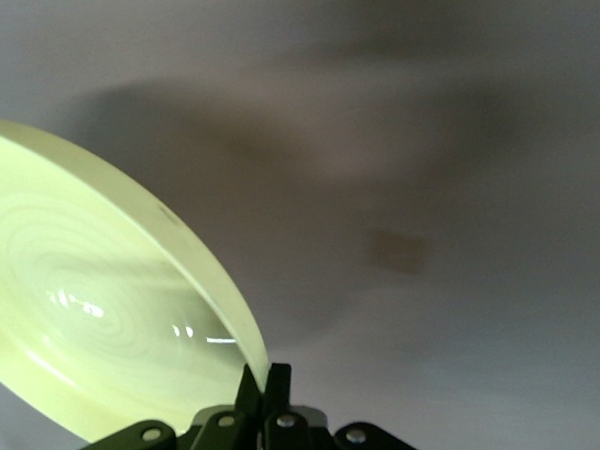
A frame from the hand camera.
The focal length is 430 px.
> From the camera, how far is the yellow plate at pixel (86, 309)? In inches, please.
7.2 in
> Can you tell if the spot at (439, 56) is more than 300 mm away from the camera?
No
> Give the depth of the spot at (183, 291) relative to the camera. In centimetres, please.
15.6 cm
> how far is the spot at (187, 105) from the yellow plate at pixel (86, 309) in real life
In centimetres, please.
11.1 cm
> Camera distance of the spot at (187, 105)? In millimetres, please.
219 mm
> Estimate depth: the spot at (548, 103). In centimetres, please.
16.5 cm
